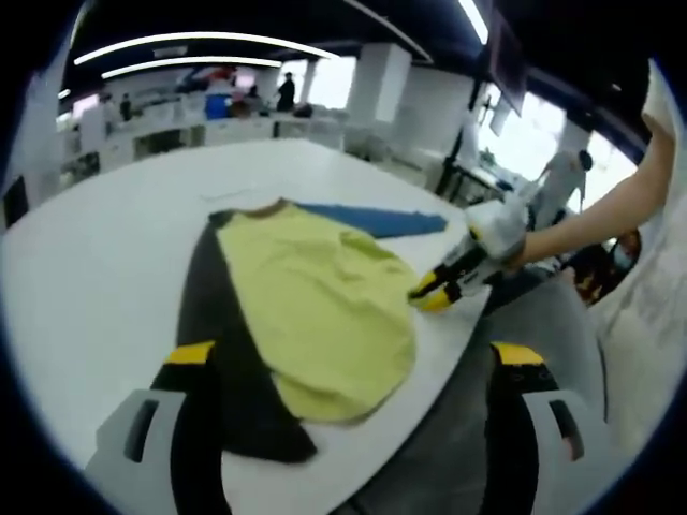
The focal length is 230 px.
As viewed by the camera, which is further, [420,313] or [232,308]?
[420,313]

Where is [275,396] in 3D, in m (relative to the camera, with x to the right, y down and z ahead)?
(-0.072, 0.137, 0.173)

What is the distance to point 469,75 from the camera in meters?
3.284

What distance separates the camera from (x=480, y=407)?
193mm

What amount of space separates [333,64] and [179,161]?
6484mm

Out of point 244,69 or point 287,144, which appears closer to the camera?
point 287,144

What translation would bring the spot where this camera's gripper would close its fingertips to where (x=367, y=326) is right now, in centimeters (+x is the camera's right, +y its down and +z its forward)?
(2.2, 4.5, 14.9)

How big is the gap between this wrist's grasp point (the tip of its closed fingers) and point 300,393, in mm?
113

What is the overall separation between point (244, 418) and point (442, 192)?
43.82 inches

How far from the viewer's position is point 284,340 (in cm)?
22.6

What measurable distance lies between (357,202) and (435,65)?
5.323m

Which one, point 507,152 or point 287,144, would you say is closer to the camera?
point 287,144

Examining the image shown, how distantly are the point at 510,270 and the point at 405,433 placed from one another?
0.246 meters

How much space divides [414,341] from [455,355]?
0.065 m

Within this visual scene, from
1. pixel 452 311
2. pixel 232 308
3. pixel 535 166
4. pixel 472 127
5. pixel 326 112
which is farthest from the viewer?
pixel 535 166

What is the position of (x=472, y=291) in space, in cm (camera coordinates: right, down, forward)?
(16.6, 5.7, 27.9)

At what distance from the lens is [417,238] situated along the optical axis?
501mm

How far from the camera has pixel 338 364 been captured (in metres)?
0.219

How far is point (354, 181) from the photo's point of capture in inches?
28.75

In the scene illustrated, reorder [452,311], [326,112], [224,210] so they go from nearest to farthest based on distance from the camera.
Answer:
[452,311], [224,210], [326,112]

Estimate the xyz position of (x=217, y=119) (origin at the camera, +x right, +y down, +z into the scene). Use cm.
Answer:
(-141.4, -136.6, 179.6)

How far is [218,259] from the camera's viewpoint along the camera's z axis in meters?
0.293

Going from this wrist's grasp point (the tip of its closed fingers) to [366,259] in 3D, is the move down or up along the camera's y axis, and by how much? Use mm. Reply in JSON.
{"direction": "up", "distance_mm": 35}

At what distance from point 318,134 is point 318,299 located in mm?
2356

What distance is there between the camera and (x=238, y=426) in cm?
13.6

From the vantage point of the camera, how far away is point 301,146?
1021 millimetres

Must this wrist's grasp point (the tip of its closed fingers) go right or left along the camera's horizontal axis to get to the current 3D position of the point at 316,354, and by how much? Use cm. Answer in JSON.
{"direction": "left", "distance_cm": 3.6}
